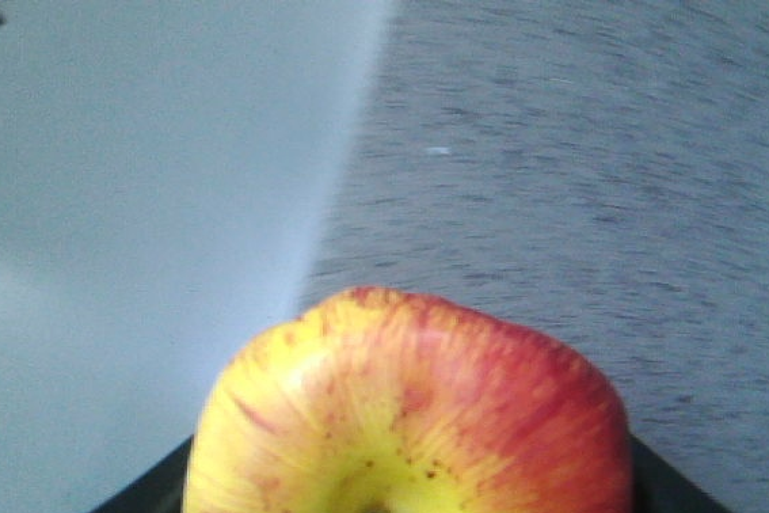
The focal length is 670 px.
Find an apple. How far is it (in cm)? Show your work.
Position in the image: (411, 475)
Edges: (189, 469), (631, 469)
Size in pixels = 631 - 189 = 442 px
Real size ≈ 5.8 cm
Depth = focal length · real size / size in pixels = 670 · 5.8 / 442 = 8.8 cm
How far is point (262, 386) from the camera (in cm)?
8.8
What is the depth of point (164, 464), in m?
0.095
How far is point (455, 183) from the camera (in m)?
0.255
